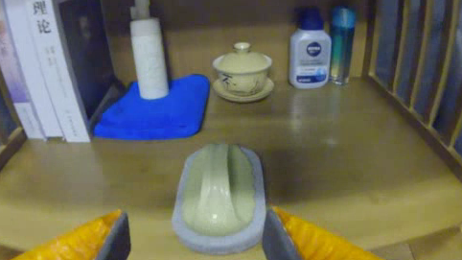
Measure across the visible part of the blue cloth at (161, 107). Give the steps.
Real span ≈ 13.2 cm
Edge pixels: (103, 113), (205, 104)
Span in pixels = √((205 - 103)² + (113 - 104)²) = 102 px
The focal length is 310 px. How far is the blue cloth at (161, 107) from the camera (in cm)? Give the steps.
Depth = focal length × real span / span in pixels = 310 × 13.2 / 102 = 40.1 cm
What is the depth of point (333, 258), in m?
0.094
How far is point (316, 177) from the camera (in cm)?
26.6
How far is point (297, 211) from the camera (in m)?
0.229
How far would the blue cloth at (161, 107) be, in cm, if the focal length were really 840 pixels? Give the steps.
Depth = focal length × real span / span in pixels = 840 × 13.2 / 102 = 108.7 cm
